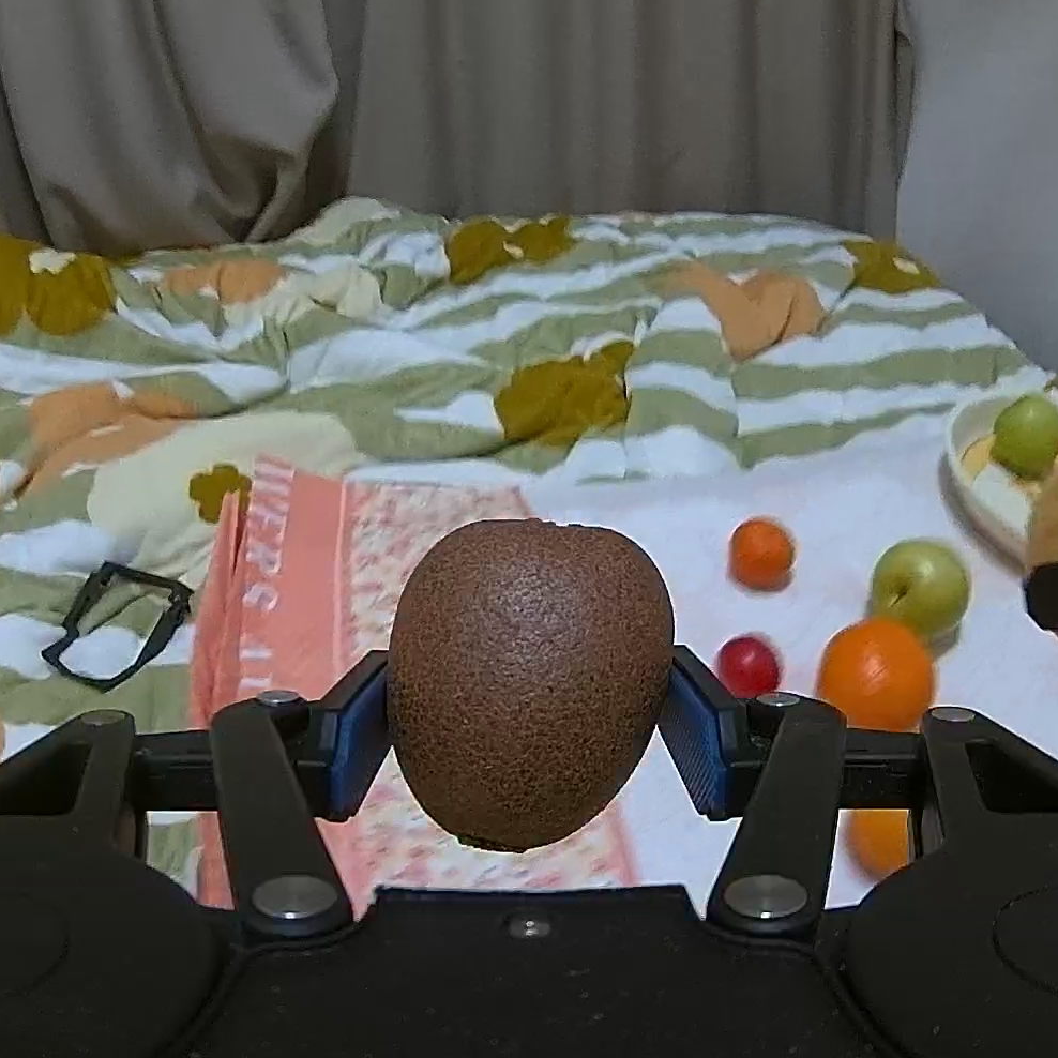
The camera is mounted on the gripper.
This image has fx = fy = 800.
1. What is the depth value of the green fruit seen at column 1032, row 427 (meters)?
It's roughly 0.47m from the lens.
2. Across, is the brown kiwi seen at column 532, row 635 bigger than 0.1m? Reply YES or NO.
NO
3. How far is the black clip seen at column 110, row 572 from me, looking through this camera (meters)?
It's about 0.69m away.
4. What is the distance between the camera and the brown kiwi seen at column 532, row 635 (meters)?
It's about 0.13m away.
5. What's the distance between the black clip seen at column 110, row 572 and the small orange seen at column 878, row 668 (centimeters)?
Close to 67cm.
